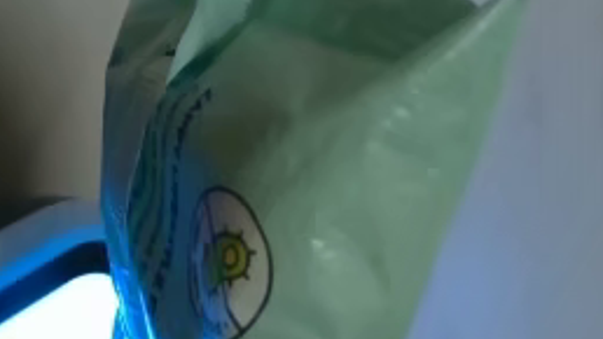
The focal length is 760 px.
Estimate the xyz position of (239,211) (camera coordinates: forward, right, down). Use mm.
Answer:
(68, -6, 4)

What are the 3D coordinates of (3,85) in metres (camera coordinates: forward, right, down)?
(0.206, -0.084, -0.024)

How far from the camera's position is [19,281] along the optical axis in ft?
0.414

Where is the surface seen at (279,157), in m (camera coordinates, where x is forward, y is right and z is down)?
(0.068, -0.002, -0.001)

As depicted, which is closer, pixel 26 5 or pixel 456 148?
pixel 456 148

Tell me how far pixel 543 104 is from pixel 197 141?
0.396ft

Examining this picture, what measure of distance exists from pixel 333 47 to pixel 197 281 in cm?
2.6

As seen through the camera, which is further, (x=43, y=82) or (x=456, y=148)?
(x=43, y=82)

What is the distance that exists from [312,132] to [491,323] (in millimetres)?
141

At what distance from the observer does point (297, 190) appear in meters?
0.067

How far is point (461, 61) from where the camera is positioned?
0.232ft

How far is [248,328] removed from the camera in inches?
2.67

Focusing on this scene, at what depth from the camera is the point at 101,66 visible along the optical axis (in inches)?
7.78

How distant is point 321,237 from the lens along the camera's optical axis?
0.067 meters

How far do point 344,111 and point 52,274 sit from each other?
8.3cm

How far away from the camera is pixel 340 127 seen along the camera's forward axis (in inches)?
2.66

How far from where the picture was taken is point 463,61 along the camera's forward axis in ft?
0.232

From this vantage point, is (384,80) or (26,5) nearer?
(384,80)

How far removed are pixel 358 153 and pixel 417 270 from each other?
0.54 inches

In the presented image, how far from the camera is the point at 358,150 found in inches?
2.66

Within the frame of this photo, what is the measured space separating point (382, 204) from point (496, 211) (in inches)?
4.80
